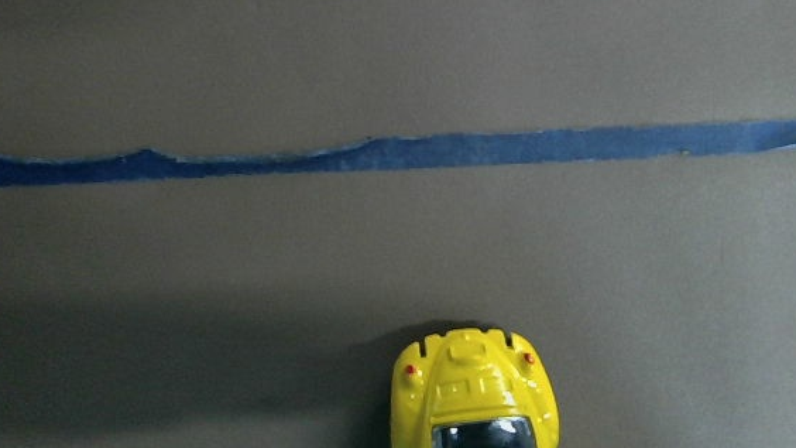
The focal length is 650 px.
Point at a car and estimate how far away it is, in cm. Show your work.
Pixel: (473, 402)
Edges: (391, 410), (558, 410)
Apparent size = 558 - 391 = 167 px
True size ≈ 4.5 cm
Depth = focal length * true size / apparent size = 650 * 4.5 / 167 = 17.5 cm
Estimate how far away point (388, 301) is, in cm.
19.4
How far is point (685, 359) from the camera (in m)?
0.202
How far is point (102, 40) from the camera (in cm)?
18.4
